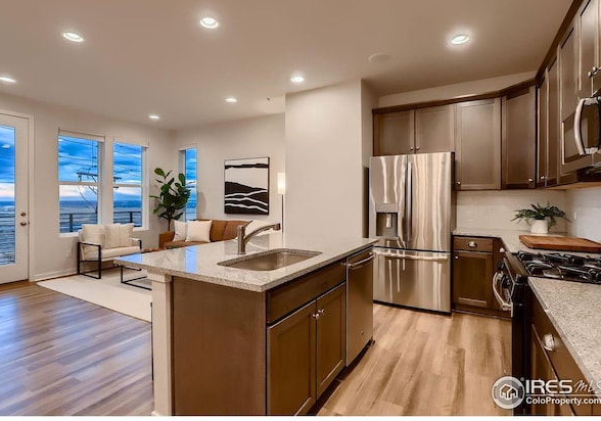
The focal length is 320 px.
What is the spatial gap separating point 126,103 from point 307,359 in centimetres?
495

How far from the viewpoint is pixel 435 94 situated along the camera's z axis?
4232 mm

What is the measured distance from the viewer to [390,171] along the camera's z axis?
149 inches

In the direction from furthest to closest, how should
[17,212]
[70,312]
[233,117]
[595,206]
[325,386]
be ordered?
[233,117], [17,212], [70,312], [595,206], [325,386]

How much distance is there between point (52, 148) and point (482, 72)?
6254mm

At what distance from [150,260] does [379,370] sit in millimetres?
1801

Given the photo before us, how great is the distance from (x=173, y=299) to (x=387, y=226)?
9.06ft

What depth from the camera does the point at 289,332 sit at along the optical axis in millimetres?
1552

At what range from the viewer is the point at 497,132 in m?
3.61

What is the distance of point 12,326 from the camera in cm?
302

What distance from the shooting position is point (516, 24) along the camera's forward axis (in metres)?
2.75

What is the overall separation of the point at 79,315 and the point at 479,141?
4901 mm

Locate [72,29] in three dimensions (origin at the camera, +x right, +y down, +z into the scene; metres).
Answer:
(-2.01, -1.60, 2.72)

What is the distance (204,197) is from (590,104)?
611cm

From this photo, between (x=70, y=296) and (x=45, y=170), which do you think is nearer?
(x=70, y=296)

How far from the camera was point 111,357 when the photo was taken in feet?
8.13

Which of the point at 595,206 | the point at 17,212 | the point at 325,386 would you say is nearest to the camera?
the point at 325,386

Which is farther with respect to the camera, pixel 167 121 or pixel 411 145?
pixel 167 121

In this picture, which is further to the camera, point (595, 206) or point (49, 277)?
point (49, 277)

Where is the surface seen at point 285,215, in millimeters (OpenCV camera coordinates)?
(-219, 68, 4585)

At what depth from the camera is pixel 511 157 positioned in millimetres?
3532

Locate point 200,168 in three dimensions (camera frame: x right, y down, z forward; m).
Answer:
(-2.10, -0.89, 6.59)

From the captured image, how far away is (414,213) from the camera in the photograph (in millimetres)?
3654
